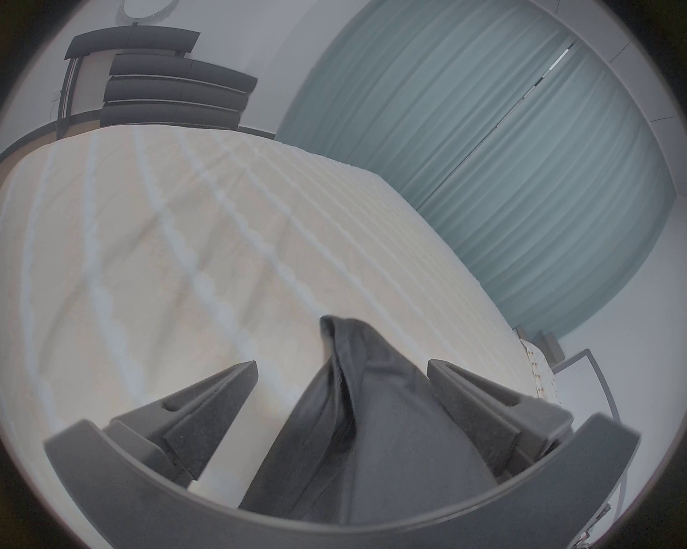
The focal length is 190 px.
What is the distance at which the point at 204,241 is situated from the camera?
0.477 ft

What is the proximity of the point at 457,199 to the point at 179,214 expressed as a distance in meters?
1.45

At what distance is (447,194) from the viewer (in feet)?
3.76

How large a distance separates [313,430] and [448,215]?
1445 mm

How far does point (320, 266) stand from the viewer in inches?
8.65

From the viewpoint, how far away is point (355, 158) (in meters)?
1.38

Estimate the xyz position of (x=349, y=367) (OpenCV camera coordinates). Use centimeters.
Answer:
(0.5, 7.8, 14.6)

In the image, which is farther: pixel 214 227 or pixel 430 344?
pixel 430 344

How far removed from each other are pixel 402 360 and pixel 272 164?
1.294ft

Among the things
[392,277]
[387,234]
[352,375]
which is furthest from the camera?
[387,234]

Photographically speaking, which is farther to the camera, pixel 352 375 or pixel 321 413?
pixel 352 375

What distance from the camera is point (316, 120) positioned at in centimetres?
140.8

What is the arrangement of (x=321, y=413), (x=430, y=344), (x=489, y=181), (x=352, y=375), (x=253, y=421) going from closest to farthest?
(x=253, y=421), (x=321, y=413), (x=352, y=375), (x=430, y=344), (x=489, y=181)

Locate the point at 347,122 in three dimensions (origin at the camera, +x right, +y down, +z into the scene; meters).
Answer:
(0.037, -1.274, 1.292)

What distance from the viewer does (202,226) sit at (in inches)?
6.00

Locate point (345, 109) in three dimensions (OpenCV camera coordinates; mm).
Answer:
(25, -1393, 1247)

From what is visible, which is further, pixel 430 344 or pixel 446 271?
pixel 446 271

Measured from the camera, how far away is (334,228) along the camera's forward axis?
0.29m

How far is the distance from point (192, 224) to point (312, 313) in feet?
0.48

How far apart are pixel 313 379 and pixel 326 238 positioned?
18.9 cm

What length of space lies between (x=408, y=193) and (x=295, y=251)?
1338 millimetres

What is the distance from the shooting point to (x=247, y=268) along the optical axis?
158mm

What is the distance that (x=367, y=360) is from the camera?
6.47 inches
